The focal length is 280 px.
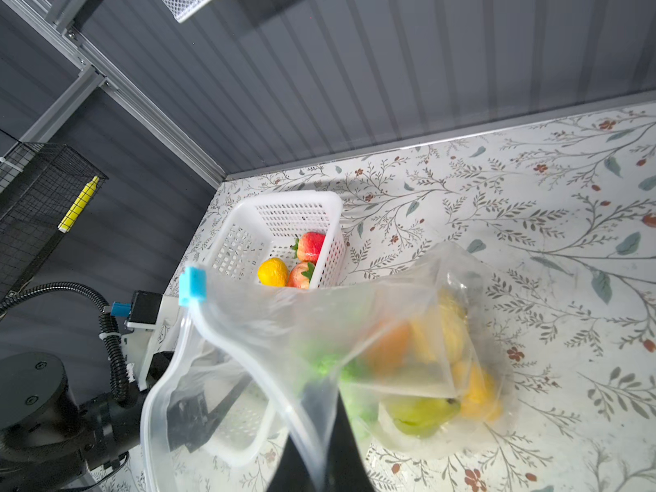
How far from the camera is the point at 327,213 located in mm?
450

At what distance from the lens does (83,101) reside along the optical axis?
616mm

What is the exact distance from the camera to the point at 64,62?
0.586m

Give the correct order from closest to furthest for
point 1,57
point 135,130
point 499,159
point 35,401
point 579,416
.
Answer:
point 35,401 → point 579,416 → point 499,159 → point 1,57 → point 135,130

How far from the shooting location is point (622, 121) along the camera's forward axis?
371mm

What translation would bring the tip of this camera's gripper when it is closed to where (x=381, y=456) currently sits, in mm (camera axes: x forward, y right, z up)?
(234, 65, -181)

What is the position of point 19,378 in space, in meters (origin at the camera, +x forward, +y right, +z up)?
(0.200, -0.227, -0.091)

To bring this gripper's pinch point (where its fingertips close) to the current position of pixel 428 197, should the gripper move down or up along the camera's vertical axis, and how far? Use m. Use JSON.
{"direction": "up", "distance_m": 0.126}

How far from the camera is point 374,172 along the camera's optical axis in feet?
1.819

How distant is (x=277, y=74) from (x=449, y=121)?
34.2 cm

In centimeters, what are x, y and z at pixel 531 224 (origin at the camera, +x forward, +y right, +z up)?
(36.7, 26.5, 2.7)

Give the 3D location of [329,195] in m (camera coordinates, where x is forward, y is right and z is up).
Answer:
(0.426, 0.000, 0.073)

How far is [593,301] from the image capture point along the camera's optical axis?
30.2cm

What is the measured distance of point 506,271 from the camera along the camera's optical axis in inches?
14.01

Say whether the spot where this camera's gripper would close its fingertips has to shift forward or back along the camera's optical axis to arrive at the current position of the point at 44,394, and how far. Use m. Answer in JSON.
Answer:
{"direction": "forward", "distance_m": 0.101}

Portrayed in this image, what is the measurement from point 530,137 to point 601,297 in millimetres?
242

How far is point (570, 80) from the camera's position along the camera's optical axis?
1.337 feet

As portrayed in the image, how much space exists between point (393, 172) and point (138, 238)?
66.4 cm

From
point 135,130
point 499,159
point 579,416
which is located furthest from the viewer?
point 135,130

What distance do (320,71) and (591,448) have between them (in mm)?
591

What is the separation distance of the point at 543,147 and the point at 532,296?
217 mm

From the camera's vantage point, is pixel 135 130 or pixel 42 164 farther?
pixel 135 130

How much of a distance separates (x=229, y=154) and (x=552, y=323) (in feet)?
2.663

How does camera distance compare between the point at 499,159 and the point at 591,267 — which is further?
the point at 499,159

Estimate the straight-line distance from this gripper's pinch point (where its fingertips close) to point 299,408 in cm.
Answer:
2.4

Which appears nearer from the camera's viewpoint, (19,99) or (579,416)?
(579,416)

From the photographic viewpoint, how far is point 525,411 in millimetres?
289
